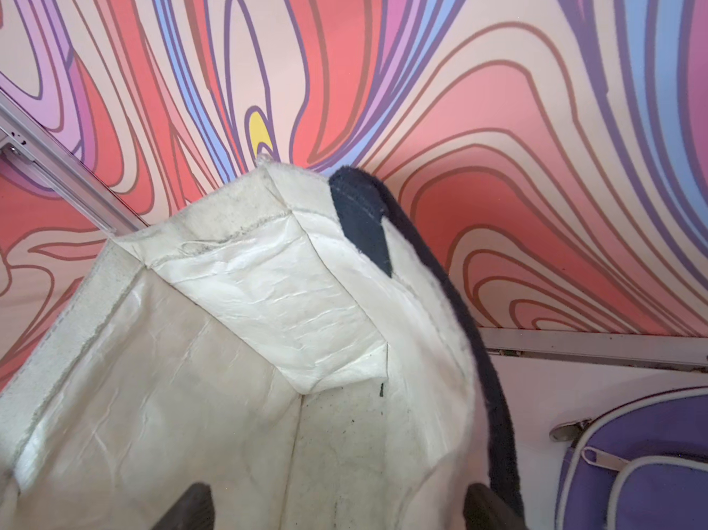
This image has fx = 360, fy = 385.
The gripper needs to line up with the canvas bag @ (262, 356); what side-to-side move does that take (cm)? Answer: left: 6.8 centimeters
What advance is still needed to bring the fingertips level with the canvas bag @ (262, 356) (cm)? Answer: approx. 20.5 centimeters
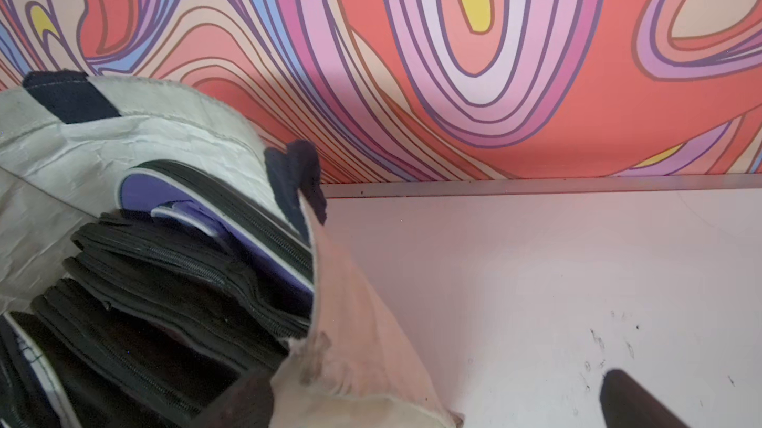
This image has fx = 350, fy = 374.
The gripper needs to line up with the navy strap @ (63, 92); what side-to-side move does that take (cm)? Answer: left: 22.7 centimeters
What advance is still needed to bring the fingertips level with the navy strap @ (63, 92) (cm)? Answer: approx. 15.2 centimeters
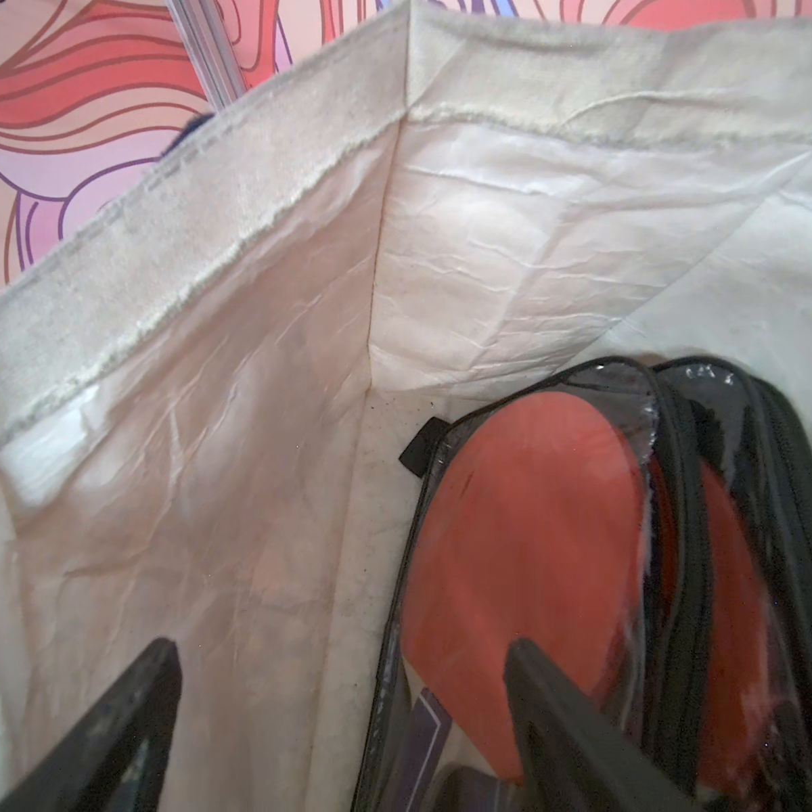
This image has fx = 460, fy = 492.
The gripper needs to line up with the bag @ (484, 204); what side-to-side move does that take (cm)? Answer: right: 4.8 centimeters
What advance is still needed to bring the fingertips level with the bag @ (484, 204) (cm)? Answer: approx. 10.3 centimeters
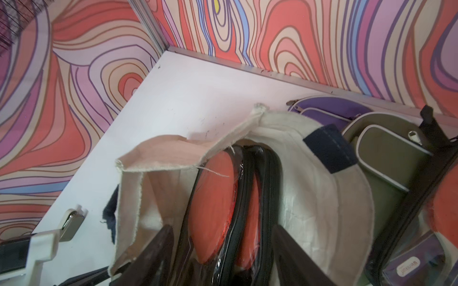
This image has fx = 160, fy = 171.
The gripper needs to line up with the purple case @ (334, 110); what side-to-side move does that take (cm)? Answer: right: 23.5 centimeters
What advance is still needed to bring the fingertips level with the purple case @ (334, 110) (cm)? Answer: approx. 26.8 centimeters
